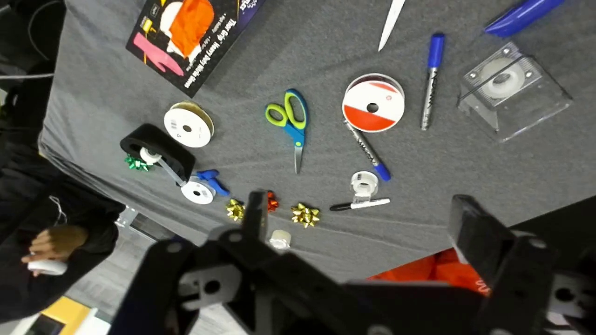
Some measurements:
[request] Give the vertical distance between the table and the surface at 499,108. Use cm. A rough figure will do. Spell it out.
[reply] Three centimetres.
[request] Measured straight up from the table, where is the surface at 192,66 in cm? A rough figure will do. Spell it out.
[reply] Six centimetres.
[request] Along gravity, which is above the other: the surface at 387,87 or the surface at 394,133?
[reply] The surface at 387,87.
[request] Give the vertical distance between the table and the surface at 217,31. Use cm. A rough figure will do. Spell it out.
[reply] Six centimetres.
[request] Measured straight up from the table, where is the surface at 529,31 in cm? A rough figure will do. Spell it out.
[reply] Zero centimetres.
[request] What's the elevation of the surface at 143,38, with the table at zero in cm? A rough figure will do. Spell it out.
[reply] Six centimetres.
